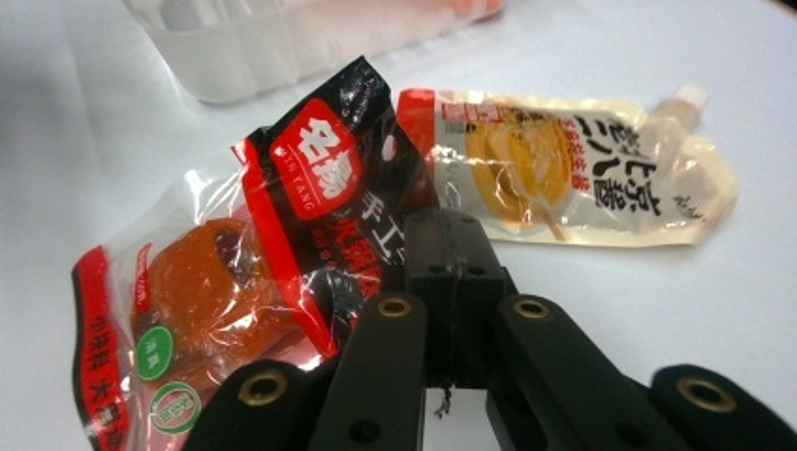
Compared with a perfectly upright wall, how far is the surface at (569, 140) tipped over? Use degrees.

84

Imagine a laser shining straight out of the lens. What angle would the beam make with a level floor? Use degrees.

59

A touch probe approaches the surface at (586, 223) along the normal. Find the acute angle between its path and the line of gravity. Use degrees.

24

